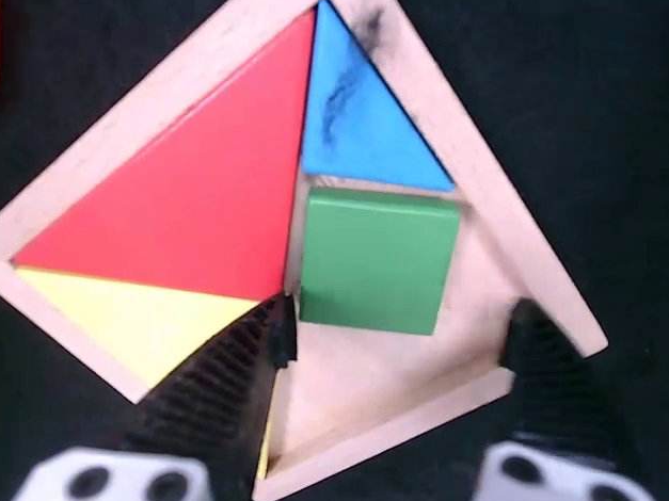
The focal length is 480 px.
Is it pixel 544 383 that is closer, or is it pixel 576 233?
pixel 544 383

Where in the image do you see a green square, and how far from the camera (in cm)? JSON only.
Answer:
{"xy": [378, 260], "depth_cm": 11.7}

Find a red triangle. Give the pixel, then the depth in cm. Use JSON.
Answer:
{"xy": [197, 199], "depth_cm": 11.6}

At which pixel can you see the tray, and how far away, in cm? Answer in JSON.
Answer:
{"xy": [474, 177], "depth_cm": 11.0}

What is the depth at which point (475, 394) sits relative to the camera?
14.2 centimetres

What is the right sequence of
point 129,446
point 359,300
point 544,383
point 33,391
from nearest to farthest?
point 129,446, point 544,383, point 359,300, point 33,391

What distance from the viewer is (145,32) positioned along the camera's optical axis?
10.1 centimetres

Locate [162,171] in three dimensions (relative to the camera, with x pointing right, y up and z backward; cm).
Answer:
(-4.0, 1.9, -11.2)

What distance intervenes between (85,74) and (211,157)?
32 millimetres

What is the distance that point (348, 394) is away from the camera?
148mm

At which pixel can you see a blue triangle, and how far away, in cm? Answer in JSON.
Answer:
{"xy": [362, 129], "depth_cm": 10.3}

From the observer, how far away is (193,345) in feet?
0.450

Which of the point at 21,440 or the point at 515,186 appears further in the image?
the point at 21,440

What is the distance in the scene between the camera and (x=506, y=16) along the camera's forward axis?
0.329ft

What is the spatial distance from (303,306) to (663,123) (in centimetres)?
9.4

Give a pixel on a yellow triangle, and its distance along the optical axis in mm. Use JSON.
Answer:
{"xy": [131, 321], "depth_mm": 134}

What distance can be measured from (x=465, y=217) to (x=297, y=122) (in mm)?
47

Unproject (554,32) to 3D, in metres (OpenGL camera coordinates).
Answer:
(0.046, 0.046, -0.102)

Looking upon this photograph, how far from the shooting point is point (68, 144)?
11.2cm

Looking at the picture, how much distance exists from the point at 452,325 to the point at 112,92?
0.339 ft

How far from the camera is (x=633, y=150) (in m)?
0.113

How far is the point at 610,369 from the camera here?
144 millimetres
